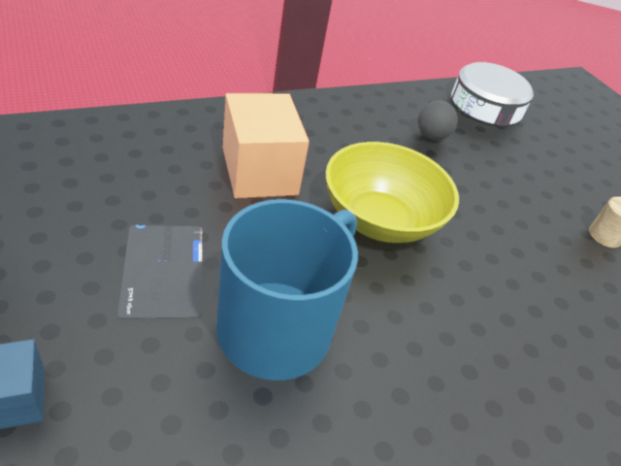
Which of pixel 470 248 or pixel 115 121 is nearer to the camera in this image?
pixel 470 248

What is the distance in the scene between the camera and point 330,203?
18.50 inches

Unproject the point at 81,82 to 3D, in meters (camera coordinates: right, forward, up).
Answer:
(-0.722, 1.709, 0.475)

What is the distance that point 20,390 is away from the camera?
0.914 feet

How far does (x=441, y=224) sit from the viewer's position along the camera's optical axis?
0.415m

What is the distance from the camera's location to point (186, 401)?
0.323 metres

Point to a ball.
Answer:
(438,120)

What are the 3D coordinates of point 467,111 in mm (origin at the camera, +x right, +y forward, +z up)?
(175, 606, 136)

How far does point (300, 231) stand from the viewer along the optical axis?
0.354 m

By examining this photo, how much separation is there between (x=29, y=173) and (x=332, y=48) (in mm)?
1873

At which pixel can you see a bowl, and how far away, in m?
[391, 191], 0.486 m

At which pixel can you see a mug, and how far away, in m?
(289, 266), 0.379 m

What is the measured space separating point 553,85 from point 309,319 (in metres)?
0.563

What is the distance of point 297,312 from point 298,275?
90 mm

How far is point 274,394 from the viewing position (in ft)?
1.100

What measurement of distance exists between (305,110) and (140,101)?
1.267 metres

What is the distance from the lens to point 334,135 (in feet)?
1.783

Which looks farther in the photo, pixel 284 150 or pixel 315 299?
pixel 284 150

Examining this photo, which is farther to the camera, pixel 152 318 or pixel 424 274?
pixel 424 274

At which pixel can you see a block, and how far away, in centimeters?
[263, 145], 42.3 centimeters

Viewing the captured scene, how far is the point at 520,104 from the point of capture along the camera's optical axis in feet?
1.932
